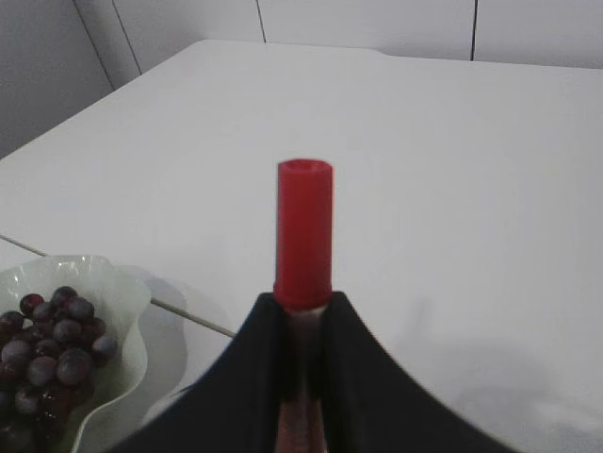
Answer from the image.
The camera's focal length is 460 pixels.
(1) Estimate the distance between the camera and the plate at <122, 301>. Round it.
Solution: I'd estimate 39 centimeters.
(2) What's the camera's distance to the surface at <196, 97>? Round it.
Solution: The surface at <196, 97> sits about 79 centimeters away.
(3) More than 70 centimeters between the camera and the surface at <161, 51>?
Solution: Yes.
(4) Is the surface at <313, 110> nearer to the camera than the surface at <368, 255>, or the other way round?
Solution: The surface at <368, 255> is nearer.
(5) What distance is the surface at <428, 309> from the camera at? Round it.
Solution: Somewhere near 38 centimeters.
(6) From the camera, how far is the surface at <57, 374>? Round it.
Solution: Roughly 30 centimeters.
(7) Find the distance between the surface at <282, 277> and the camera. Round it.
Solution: About 10 centimeters from the camera.
